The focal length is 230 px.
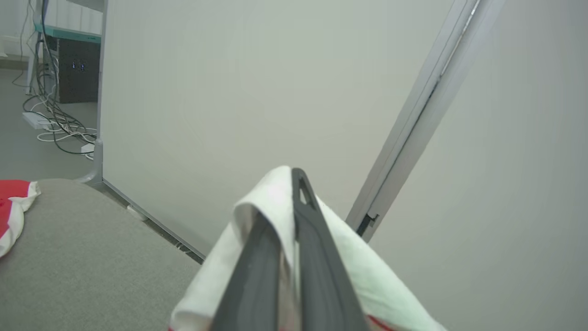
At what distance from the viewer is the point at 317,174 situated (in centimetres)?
51.9

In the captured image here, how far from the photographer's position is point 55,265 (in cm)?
32.4

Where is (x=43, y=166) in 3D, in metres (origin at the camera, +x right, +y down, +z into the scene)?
(-1.221, 0.020, 1.042)

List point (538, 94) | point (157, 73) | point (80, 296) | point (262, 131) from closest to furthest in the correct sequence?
point (80, 296) → point (538, 94) → point (262, 131) → point (157, 73)

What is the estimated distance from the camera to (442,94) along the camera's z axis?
16.12 inches

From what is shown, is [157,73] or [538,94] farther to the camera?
[157,73]

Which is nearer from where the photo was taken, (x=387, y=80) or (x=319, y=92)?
(x=387, y=80)

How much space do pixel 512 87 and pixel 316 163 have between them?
0.376 metres

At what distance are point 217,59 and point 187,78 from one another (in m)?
0.114

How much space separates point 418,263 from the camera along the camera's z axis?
1.520 ft

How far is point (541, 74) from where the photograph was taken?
0.344 metres

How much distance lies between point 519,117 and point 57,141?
6.507ft

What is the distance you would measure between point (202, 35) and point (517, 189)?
768mm

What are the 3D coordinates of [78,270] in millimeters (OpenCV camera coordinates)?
(-335, 170, 333)

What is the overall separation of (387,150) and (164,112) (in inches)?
24.99

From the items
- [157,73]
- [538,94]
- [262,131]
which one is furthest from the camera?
[157,73]

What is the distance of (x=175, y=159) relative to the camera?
0.689 m

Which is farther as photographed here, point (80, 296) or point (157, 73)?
point (157, 73)

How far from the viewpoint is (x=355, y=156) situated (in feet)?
1.582

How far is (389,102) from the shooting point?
44.4cm

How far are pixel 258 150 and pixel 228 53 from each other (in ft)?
0.839

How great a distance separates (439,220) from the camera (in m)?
0.436

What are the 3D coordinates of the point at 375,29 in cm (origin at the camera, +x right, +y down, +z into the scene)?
(16.2, -26.1, 43.4)
